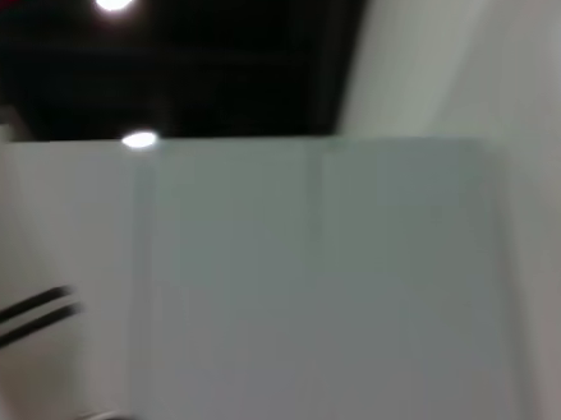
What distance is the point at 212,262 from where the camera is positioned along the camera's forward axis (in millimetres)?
1022

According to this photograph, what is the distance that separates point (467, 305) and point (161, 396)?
40.5 cm

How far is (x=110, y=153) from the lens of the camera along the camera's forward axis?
1084 mm

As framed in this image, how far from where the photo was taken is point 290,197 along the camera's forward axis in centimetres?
107.0

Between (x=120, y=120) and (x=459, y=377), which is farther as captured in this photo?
(x=120, y=120)

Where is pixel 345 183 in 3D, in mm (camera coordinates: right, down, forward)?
(92, -38, 1086)

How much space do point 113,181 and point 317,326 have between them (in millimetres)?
342

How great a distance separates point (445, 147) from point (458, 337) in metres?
0.29

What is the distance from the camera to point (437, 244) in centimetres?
104.8

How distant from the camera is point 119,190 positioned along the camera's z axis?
3.477 feet

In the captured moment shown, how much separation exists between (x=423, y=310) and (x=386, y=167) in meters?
0.22

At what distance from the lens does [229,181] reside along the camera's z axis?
107.5cm

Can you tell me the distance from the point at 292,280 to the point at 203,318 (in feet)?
0.41

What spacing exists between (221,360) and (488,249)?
390mm

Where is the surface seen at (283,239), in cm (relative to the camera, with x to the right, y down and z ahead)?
(0.3, 3.9, 103.6)

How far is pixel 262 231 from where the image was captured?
104.0 centimetres

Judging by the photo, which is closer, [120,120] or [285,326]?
[285,326]

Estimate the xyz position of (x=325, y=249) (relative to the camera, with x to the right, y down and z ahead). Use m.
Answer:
(0.060, 0.053, 1.033)

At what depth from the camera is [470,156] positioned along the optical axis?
1.12m

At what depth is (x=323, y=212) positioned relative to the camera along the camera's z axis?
1060 mm
